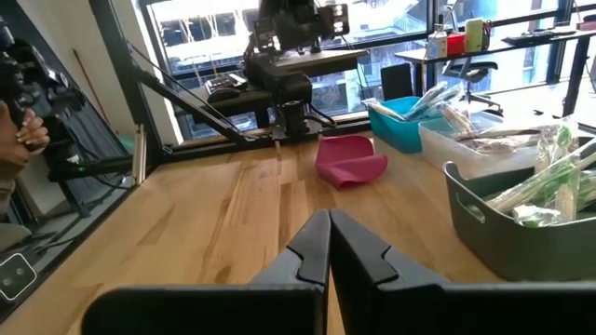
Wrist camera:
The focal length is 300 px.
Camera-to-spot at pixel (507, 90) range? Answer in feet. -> 12.0 ft.
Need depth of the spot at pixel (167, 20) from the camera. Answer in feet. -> 10.7 ft.
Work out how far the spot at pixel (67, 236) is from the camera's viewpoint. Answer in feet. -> 1.5 ft.
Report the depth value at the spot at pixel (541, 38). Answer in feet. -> 7.4 ft.
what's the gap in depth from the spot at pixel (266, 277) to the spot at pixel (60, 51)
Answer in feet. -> 9.8 ft.
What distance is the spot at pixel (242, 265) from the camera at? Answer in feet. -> 1.2 ft.
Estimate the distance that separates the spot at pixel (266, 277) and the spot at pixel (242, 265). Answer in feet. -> 1.1 ft.
